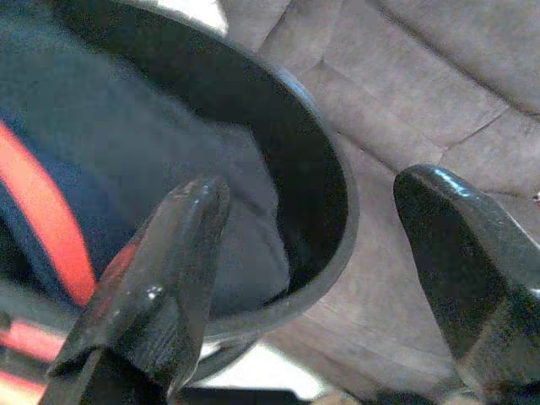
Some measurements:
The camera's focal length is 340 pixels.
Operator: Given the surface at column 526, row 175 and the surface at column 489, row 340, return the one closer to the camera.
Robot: The surface at column 489, row 340
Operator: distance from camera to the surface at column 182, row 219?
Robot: 0.069 metres
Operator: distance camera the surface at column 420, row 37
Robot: 0.830 metres
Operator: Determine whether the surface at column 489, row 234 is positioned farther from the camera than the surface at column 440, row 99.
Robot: No
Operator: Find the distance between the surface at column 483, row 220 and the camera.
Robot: 0.067 metres
